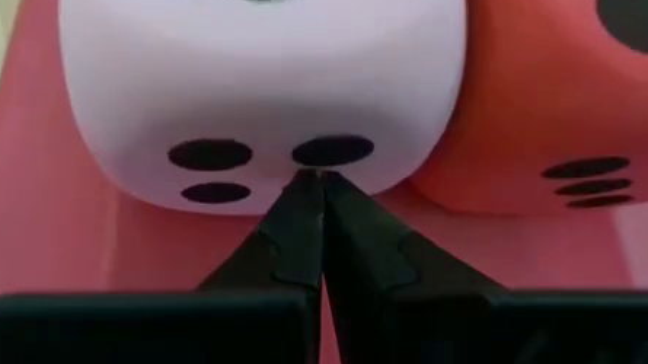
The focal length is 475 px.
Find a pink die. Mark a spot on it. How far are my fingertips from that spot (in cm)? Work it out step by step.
Where the fingertips would meet: at (324, 193), depth ≈ 10.9 cm
Pink die: at (251, 12), depth ≈ 8.0 cm
Ahead = object depth - fingertip depth = 8.0 - 10.9 = -2.9 cm
Right of the fingertips ≈ -1.5 cm
Down from the fingertips ≈ -3.5 cm
Distance = √(ahead² + right² + down²) = √((-2.9)² + (-1.5)² + (-3.5)²) = 4.8 cm
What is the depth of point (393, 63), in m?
0.085
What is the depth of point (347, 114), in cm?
8.8
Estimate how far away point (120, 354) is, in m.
0.035
